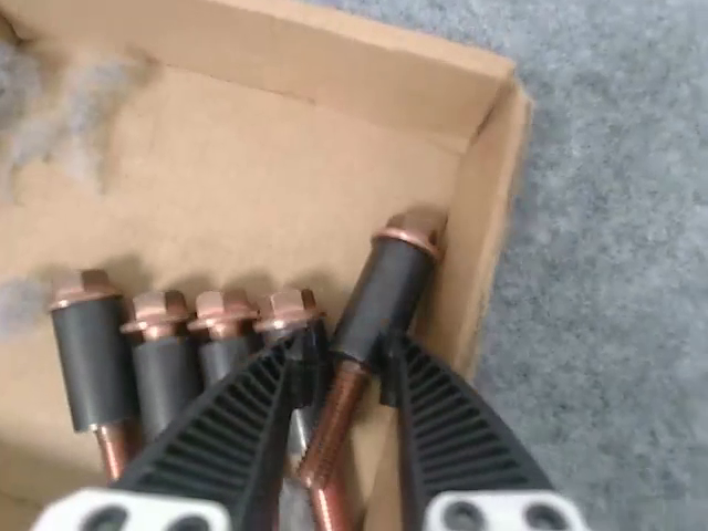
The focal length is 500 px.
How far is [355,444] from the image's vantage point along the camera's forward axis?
157 millimetres

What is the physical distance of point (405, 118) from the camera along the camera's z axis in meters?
0.168

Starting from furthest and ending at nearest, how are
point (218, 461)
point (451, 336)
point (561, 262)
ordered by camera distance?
point (561, 262) > point (451, 336) > point (218, 461)

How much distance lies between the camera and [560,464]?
0.147 metres

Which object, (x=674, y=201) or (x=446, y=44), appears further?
(x=674, y=201)

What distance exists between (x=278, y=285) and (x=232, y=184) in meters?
0.039

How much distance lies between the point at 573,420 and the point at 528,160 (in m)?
0.085

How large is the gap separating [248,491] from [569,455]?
10.3 centimetres

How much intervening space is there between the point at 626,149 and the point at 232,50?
0.135 metres

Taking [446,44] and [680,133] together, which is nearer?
[446,44]

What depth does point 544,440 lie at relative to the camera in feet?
0.486

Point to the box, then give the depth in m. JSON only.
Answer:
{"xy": [487, 231], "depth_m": 0.129}

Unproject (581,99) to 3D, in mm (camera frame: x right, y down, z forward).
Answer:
(76, -59, 176)

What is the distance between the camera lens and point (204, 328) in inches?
5.93

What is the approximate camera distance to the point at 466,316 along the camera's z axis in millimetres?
127

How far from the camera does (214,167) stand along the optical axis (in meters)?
0.174

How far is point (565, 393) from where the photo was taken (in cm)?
15.1

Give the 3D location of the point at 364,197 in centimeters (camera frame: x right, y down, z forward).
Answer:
(0.0, -2.4, 17.1)
